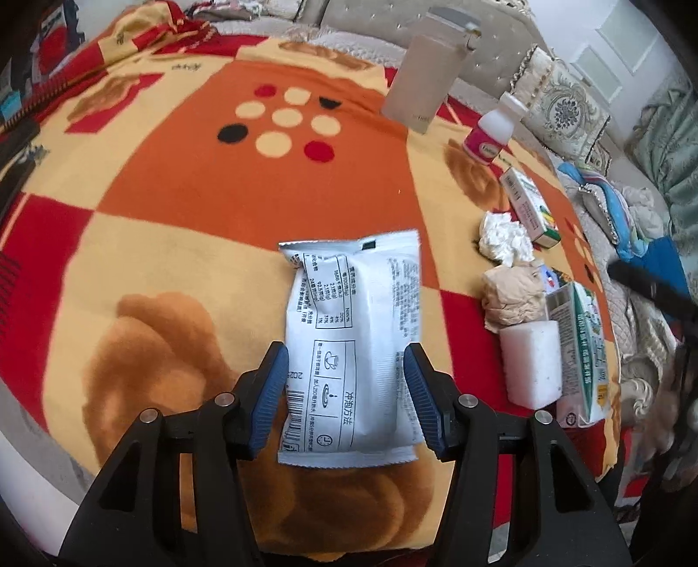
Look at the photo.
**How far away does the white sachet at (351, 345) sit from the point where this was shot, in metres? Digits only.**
0.124

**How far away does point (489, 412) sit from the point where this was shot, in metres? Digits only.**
0.069

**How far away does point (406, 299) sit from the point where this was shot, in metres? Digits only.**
0.142

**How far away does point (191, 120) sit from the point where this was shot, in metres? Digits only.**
0.193

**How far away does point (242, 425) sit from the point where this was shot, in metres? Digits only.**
0.068

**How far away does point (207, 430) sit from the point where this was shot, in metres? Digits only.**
0.060

